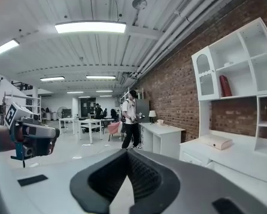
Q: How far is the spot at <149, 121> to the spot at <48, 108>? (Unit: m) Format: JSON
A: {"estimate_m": 5.01}
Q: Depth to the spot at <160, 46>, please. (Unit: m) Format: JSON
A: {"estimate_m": 1.83}
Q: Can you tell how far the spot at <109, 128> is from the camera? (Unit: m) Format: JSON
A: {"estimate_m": 3.15}
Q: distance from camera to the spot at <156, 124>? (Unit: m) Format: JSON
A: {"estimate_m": 2.39}
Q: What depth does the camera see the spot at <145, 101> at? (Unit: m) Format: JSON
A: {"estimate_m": 3.09}
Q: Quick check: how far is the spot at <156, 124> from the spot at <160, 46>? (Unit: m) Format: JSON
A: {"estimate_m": 1.91}
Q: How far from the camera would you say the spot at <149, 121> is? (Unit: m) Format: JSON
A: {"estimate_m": 3.01}
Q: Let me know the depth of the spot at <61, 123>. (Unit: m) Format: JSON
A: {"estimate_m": 3.96}
